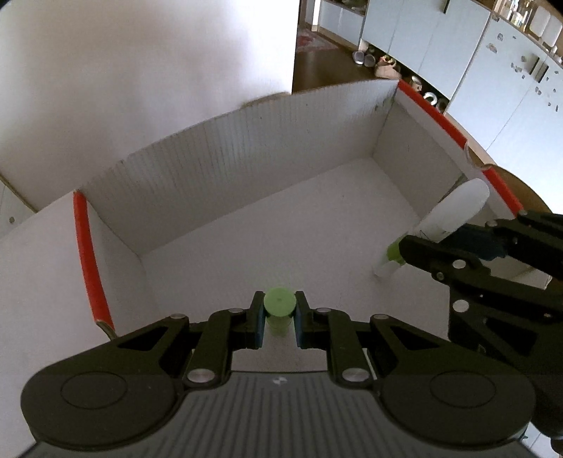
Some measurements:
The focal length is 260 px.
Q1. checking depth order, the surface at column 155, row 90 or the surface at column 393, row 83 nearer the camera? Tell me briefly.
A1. The surface at column 393, row 83, I think.

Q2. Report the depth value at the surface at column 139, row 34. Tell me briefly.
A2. Close to 0.538 m.

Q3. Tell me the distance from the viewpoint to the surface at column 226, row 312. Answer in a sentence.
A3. It's about 0.099 m away.

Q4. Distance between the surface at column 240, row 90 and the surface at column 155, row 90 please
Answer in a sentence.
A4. It's about 0.348 m.

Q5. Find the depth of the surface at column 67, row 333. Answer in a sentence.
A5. Its depth is about 0.178 m.

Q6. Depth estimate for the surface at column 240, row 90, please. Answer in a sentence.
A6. It's about 0.942 m away.

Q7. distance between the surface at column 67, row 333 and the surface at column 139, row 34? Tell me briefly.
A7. Roughly 0.815 m.

